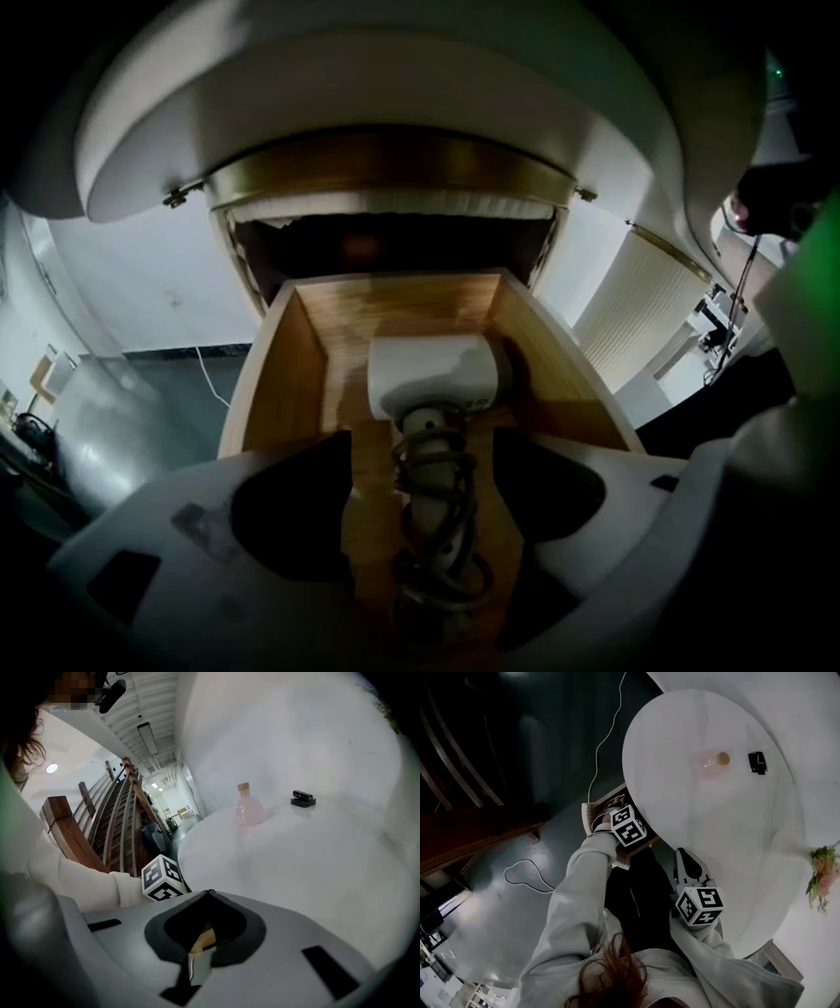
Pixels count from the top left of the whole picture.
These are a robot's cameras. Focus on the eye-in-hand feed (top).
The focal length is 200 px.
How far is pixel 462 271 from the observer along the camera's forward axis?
17.7 cm

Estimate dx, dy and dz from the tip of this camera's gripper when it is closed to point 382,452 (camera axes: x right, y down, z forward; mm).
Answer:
(-42, 44, 38)

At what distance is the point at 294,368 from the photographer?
136 millimetres

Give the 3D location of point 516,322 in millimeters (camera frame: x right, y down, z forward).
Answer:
(83, -12, 169)

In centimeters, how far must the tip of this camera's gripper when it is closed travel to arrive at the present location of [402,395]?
3.8

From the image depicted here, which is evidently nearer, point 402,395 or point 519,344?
point 402,395

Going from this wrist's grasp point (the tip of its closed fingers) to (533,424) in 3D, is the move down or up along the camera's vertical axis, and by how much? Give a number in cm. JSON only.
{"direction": "down", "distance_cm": 2.5}

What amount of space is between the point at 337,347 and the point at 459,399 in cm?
13.9

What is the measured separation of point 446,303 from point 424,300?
2.3 cm

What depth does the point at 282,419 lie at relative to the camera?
0.350 ft

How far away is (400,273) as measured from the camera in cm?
16.9

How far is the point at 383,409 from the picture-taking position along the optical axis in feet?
0.458

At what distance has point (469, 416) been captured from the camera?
6.71 inches

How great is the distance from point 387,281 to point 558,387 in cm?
15.9

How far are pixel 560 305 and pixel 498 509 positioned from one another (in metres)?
0.656

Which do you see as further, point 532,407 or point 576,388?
point 532,407

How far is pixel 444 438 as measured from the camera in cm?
11.2

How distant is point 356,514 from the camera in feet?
0.371

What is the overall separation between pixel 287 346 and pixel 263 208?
3.65 inches

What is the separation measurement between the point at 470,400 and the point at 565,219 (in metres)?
0.170

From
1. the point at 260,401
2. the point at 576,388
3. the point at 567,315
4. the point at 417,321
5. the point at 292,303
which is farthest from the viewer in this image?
the point at 567,315

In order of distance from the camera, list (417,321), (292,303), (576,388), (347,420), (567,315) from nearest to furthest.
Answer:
(576,388) → (292,303) → (347,420) → (417,321) → (567,315)

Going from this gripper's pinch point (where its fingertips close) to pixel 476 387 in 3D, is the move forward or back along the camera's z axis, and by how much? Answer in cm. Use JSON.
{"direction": "forward", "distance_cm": 3.3}

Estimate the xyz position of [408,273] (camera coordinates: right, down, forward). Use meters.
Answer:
(-0.013, -0.054, 0.169)

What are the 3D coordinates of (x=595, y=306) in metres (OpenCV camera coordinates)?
(0.520, -0.087, 0.490)

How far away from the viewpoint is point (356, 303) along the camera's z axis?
0.576 ft
